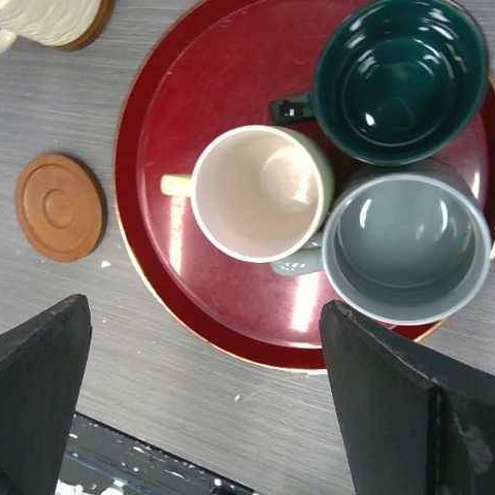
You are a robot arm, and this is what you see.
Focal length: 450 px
distance, fingertips to the plain grey cup at 402,250 ... 0.233 m.
distance, fingertips to the red tray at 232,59 ... 0.267 m.
distance, fingertips to the dark teal cup at 393,102 ... 0.240 m.
distance, fingertips to the coaster at 59,191 ... 0.340 m.
